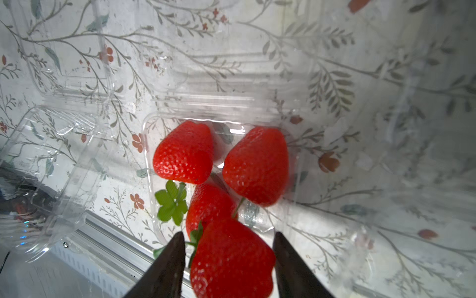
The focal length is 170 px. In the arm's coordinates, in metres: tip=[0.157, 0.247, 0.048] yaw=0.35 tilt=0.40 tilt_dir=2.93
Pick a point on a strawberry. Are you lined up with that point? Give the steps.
Strawberry: pixel (182, 162)
Going straight down, the gripper lands at: (231, 241)
Offset right in the picture ≈ -0.034 m
Offset up in the picture ≈ 0.038 m
Picture right, in the arm's axes = (cos(yaw), sin(yaw)) = (cos(0.35), sin(0.35)) = (0.939, 0.343)
Picture up, in the arm's axes = (-sin(yaw), cos(yaw)) = (-0.343, 0.939)
Move = offset right × picture right + offset up × picture up = -0.034 × (0.939, 0.343) + 0.038 × (-0.343, 0.939) = (-0.045, 0.024) m
New position = tip + move = (0.157, 0.247) + (-0.045, 0.024) = (0.112, 0.271) m
Length of the move = √((-0.045)² + 0.024²) = 0.051 m
Lined up (within 0.02 m)? 0.051 ≥ 0.02, so no
